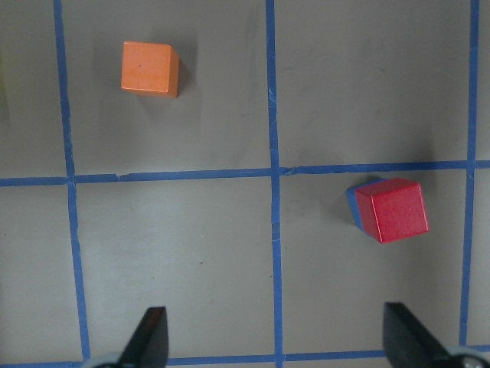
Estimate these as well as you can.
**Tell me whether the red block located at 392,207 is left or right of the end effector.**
right

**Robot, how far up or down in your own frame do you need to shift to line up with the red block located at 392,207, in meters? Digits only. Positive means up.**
0.016

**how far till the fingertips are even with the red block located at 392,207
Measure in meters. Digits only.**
0.182

